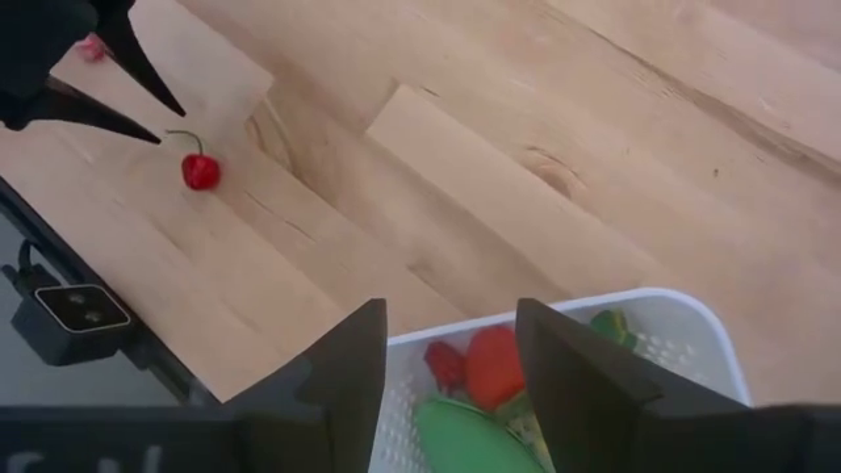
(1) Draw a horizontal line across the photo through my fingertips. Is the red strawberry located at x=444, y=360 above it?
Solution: No.
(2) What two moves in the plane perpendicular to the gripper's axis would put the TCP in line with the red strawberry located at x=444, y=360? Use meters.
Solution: 0.005 m right, then 0.093 m down.
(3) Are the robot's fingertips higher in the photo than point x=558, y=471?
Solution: Yes.
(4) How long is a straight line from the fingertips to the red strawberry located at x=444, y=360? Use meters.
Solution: Roughly 0.140 m.
